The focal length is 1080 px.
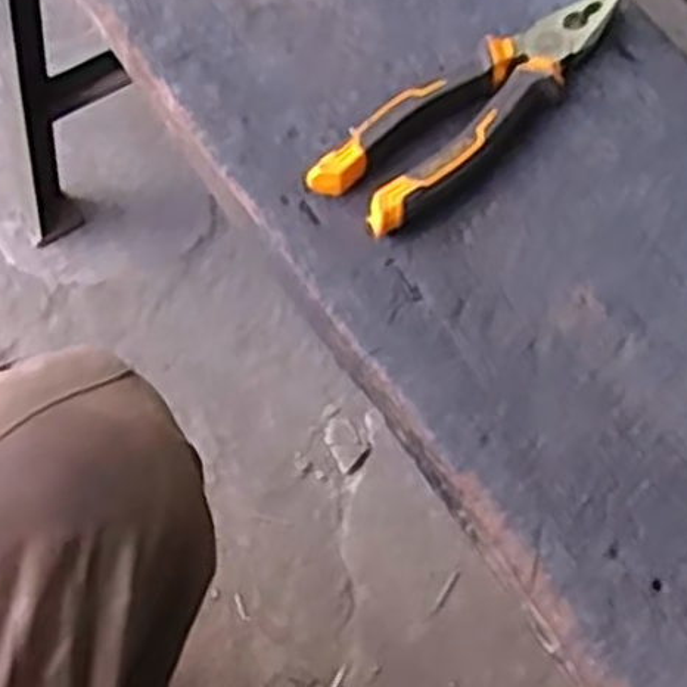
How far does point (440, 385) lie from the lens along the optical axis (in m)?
0.495

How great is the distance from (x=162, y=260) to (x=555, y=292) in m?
0.558

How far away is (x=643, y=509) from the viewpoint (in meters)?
0.469

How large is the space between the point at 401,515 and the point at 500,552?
0.431 meters

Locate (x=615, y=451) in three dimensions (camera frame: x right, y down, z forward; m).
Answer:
(0.121, 0.048, 0.482)

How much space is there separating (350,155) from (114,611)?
25.1 centimetres

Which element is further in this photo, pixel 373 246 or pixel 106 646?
pixel 373 246

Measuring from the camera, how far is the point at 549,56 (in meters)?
0.563

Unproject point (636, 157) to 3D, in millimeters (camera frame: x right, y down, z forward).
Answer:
(147, -93, 555)

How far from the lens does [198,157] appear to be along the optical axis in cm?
57.1

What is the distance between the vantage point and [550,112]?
56.8 centimetres

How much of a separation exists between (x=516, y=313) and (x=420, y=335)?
4.8 centimetres

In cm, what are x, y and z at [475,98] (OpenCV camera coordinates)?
(6.6, -12.3, 55.7)

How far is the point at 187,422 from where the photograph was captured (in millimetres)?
925

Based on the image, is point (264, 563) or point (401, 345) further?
point (264, 563)

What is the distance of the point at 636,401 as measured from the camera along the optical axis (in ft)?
1.621

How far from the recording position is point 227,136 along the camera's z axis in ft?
1.843

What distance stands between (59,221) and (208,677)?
1.482ft

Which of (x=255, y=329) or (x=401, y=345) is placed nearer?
(x=401, y=345)

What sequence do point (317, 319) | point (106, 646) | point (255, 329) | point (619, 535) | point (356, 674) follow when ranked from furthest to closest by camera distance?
point (255, 329), point (356, 674), point (317, 319), point (619, 535), point (106, 646)

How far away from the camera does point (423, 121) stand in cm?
55.6

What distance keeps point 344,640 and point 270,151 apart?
0.435 metres

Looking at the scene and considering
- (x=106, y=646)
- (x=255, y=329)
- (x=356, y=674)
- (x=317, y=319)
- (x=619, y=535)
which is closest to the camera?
(x=106, y=646)
